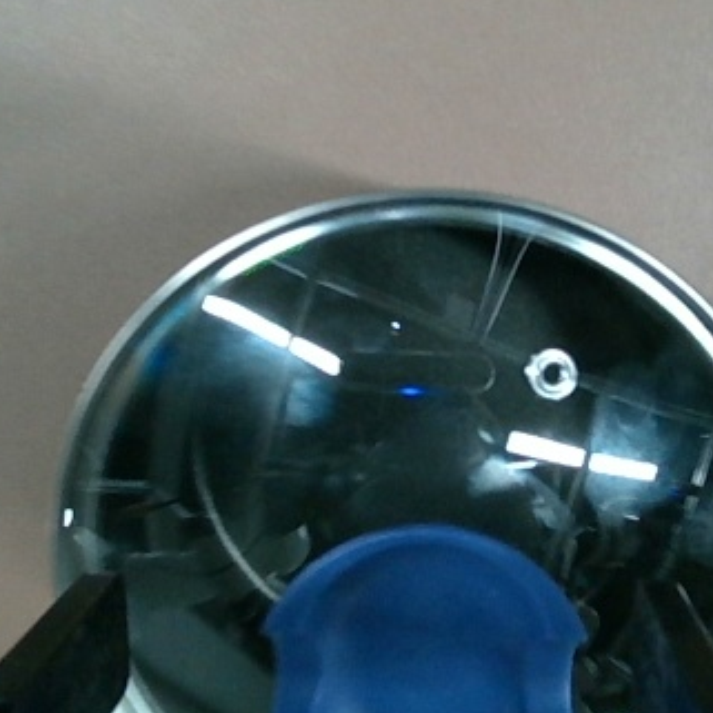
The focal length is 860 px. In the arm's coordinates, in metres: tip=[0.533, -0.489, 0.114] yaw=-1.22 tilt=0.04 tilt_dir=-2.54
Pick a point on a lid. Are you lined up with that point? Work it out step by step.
Lid: at (376, 363)
Spot straight below the gripper: (381, 630)
Offset right in the image ≈ -0.002 m
Offset up in the image ≈ 0.046 m
Image right, in the arm's axes = (cos(yaw), sin(yaw)) = (cos(-1.22), sin(-1.22)) = (0.344, -0.939)
Image up, in the arm's axes = (-sin(yaw), cos(yaw)) = (0.939, 0.344)
Move = offset right × image right + offset up × image up = -0.002 × (0.344, -0.939) + 0.046 × (0.939, 0.344) = (0.043, 0.018) m
Goal = tip + move = (0.533, -0.489) + (0.043, 0.018) = (0.576, -0.471) m
Length of the move = √(0.043² + 0.018²) = 0.047 m
Lined up (within 0.02 m)? 0.047 ≥ 0.02, so no
